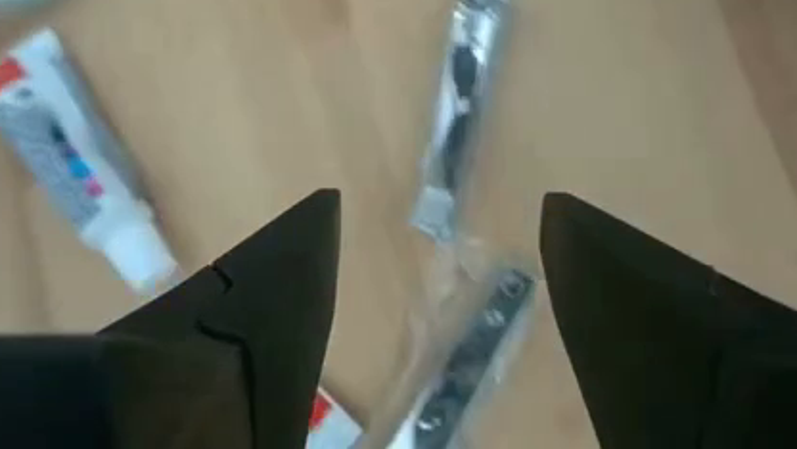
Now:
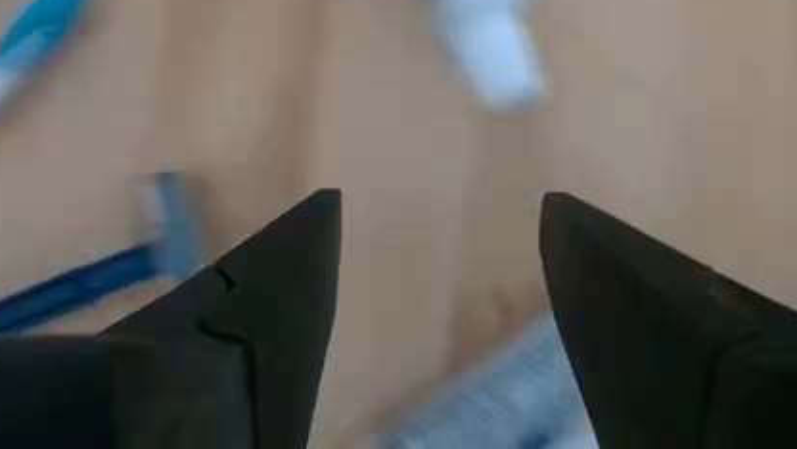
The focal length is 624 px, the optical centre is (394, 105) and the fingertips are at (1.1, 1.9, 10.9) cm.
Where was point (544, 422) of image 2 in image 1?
out of view
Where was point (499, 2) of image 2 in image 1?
[112, 221]
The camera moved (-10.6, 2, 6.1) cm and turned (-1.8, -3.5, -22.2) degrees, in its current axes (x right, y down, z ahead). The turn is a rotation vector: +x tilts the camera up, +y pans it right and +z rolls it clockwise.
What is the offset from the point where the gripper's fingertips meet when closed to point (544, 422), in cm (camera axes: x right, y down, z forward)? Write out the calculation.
In image 1: out of view, so can't triangulate
Depth ≈ 13.8 cm
Right of the camera = (x − centre x) × depth ÷ focal length = (544 − 394) × 13.8 ÷ 624 = 3.3 cm
Down from the camera = (y − centre y) × depth ÷ focal length = (422 − 105) × 13.8 ÷ 624 = 7.0 cm
From the fingertips = (right, down, depth) − fingertips = (3.3, 7.0, 13.8) − (1.1, 1.9, 10.9) = (2.2, 5.1, 2.9) cm
If I closed now, would that point be between the fingertips? no
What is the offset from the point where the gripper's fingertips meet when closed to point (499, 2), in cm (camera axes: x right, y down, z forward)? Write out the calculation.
In image 1: (112, 221)
Lens distortion: small
Without the rotation = (112, 221) rotated by (1.8, 3.5, 22.2) degrees = (138, 94)
Shift in x = 138 − 499 = -361 px
Pixels from centre = 138 − 394 = -256 px
Depth = (focal length × move right − pixels from centre × move ahead) ÷ shift = (624 × (-10.6) − (-256) × 6.1) ÷ (-361) = (-6614.4 − (-1561.6)) ÷ (-361) = -5052.8 ÷ (-361) = 14.0 cm
Right of the camera = (x − centre x) × depth ÷ focal length = (499 − 394) × 14.0 ÷ 624 = 2.4 cm
Down from the camera = (y − centre y) × depth ÷ focal length = (2 − 105) × 14.0 ÷ 624 = -2.3 cm
From the fingertips = (right, down, depth) − fingertips = (2.4, -2.3, 14.0) − (1.1, 1.9, 10.9) = (1.3, -4.2, 3.1) cm
If I closed now, would that point be between the fingertips? no
